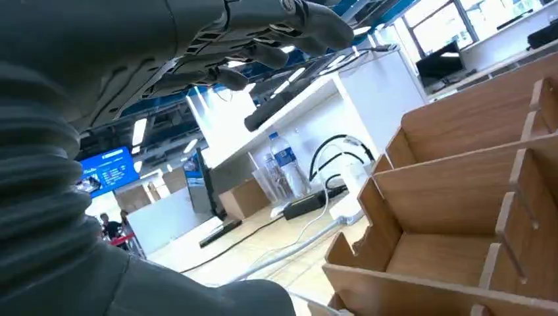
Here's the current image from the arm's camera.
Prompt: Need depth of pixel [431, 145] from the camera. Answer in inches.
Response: 8.4 in

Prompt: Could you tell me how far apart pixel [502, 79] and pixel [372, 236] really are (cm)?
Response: 12.8 cm

